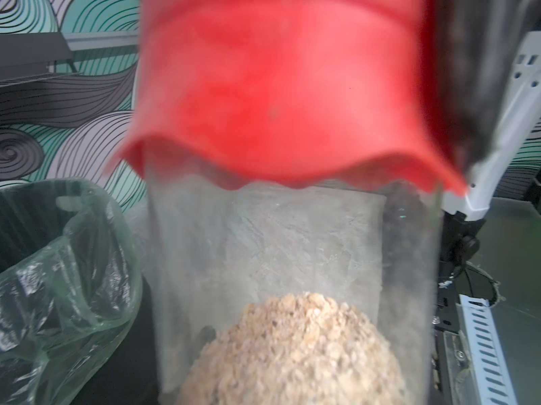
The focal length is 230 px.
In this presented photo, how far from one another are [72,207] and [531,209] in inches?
33.98

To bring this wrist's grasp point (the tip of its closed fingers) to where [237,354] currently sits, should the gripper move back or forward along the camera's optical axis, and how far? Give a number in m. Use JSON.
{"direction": "back", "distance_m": 0.043}

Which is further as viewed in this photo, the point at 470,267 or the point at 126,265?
the point at 470,267

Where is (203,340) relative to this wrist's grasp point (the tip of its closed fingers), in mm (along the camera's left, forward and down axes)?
(79, 157, 89)

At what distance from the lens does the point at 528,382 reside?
10.05 inches

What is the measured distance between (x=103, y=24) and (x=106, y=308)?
68.3 cm

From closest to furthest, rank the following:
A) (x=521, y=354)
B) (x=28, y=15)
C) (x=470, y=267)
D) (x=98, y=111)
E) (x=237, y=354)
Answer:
1. (x=237, y=354)
2. (x=521, y=354)
3. (x=470, y=267)
4. (x=28, y=15)
5. (x=98, y=111)

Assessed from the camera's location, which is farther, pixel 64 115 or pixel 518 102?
pixel 64 115

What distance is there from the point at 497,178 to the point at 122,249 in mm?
438

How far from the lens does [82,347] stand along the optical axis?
0.184m

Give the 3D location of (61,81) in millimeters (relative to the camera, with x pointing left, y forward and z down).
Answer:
(462, 548, -253)

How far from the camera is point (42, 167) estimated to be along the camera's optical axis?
0.542 meters

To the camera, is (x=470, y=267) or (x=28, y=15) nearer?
(x=470, y=267)

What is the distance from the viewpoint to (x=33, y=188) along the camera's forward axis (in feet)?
0.950

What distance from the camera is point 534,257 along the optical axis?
15.16 inches

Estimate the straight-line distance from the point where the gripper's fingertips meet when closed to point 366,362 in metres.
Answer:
0.045

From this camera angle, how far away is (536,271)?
1.196 feet

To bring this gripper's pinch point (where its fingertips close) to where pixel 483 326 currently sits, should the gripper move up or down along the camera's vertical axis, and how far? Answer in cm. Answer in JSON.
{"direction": "down", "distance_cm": 11.9}

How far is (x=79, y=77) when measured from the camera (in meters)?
0.575

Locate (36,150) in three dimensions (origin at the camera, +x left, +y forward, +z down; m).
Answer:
(0.500, 0.531, -0.105)

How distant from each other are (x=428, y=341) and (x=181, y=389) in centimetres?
36.8

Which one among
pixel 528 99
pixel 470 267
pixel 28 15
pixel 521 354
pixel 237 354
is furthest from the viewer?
pixel 28 15

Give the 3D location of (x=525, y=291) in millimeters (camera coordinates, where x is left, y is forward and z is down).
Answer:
(-423, 341, 138)

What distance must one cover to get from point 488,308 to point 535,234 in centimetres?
24.9

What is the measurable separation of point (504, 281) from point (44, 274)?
59.7cm

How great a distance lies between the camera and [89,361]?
7.56 inches

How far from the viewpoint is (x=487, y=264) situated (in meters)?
0.388
